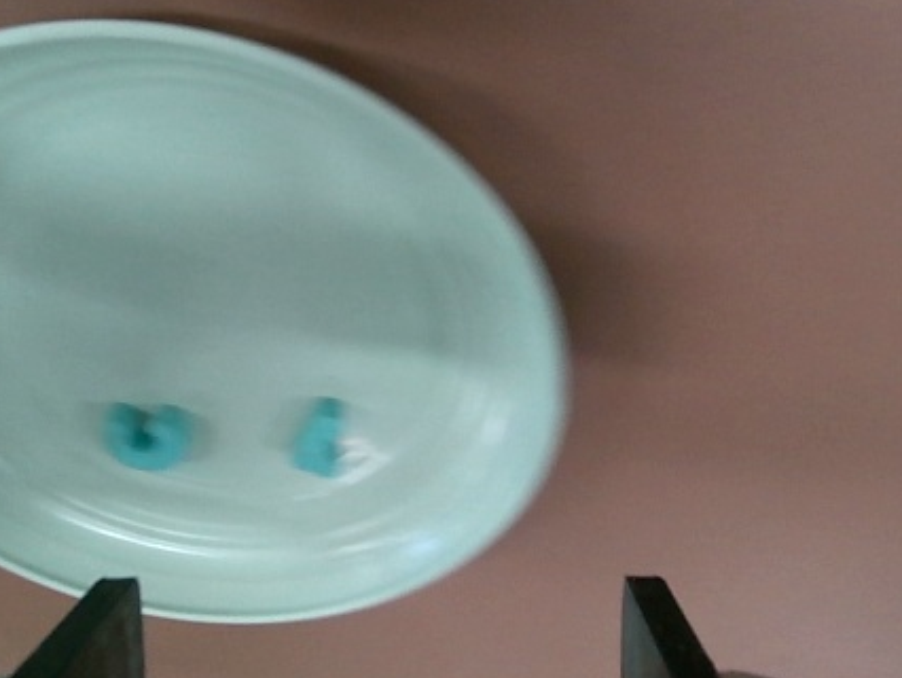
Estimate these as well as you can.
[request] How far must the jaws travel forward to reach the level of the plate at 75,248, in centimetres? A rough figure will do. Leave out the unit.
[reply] 6
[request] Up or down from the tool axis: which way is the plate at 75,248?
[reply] up
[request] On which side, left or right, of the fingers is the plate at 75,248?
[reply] left
